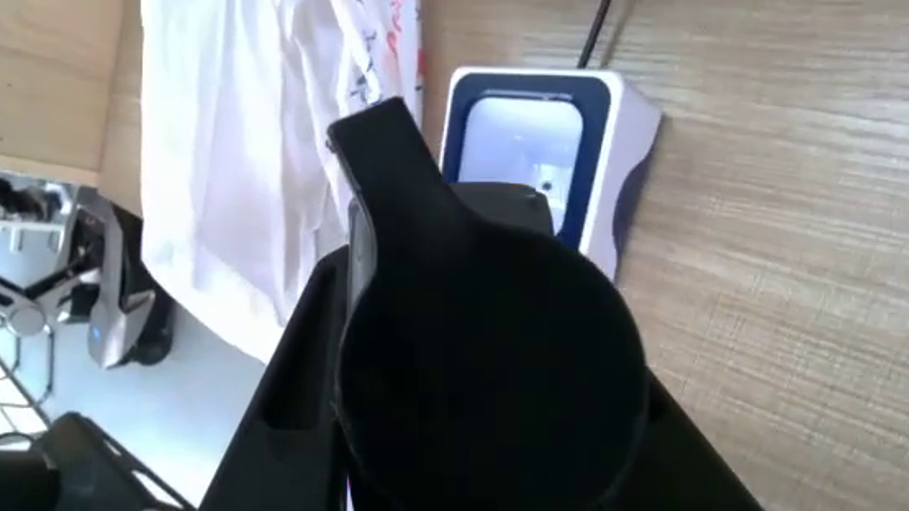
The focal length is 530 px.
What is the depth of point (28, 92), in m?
0.619
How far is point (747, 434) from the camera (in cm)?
25.3
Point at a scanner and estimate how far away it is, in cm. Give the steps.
Position in the image: (531, 131)
Opposite edges: (445, 126), (627, 180)
Size in pixels = √((627 - 445)² + (180 - 126)²) = 190 px
Actual size ≈ 9.6 cm
Depth = focal length · actual size / size in pixels = 530 · 9.6 / 190 = 26.8 cm
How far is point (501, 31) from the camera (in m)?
0.338
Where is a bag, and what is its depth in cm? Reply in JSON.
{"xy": [253, 148], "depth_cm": 42.8}
